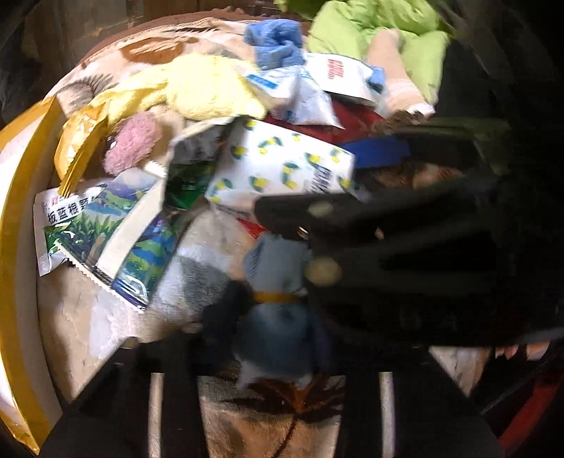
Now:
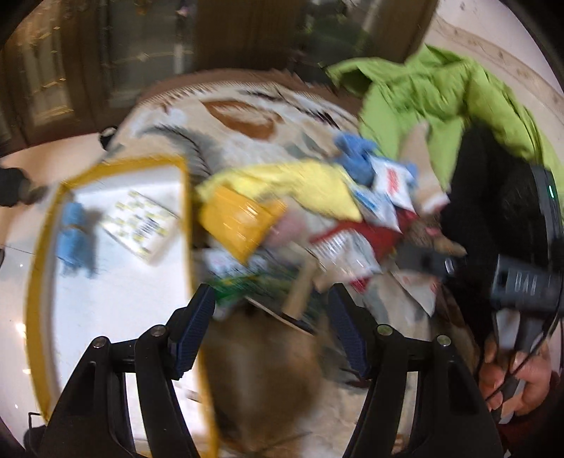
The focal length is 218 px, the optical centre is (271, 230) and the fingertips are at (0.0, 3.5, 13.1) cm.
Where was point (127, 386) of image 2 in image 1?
out of view
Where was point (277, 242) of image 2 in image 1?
[115, 160]
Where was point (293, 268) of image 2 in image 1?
[131, 196]
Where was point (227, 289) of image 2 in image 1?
[53, 237]
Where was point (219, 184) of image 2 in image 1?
[76, 112]
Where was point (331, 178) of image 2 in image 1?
[214, 66]
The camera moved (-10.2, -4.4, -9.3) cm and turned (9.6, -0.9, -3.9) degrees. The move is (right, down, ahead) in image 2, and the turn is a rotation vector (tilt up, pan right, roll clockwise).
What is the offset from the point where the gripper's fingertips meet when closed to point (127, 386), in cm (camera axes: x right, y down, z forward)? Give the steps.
Same point in image 1: out of view, so can't triangulate
Depth by eye ≈ 12.3 cm
Right of the camera ≈ -12.8 cm
Down from the camera ≈ 13.8 cm
Offset = (right, down, depth) − fingertips = (-12.8, 13.8, 12.3) − (0.0, 3.5, 13.1) = (-12.8, 10.3, -0.8) cm
Would the fingertips close on that exact spot? no
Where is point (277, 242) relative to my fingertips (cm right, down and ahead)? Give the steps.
Same point in image 1: (115, 160)
Lens distortion: too large to triangulate
Depth by eye ≈ 21.0 cm
Right of the camera = (x − centre x) × depth ÷ focal length = (277 − 271) × 21.0 ÷ 218 = 0.6 cm
Down from the camera = (y − centre y) × depth ÷ focal length = (242 − 230) × 21.0 ÷ 218 = 1.2 cm
Offset = (right, down, depth) − fingertips = (0.6, 1.2, 21.0) − (0.0, 3.5, 13.1) = (0.6, -2.3, 7.9) cm
Would the fingertips close on that exact spot? no
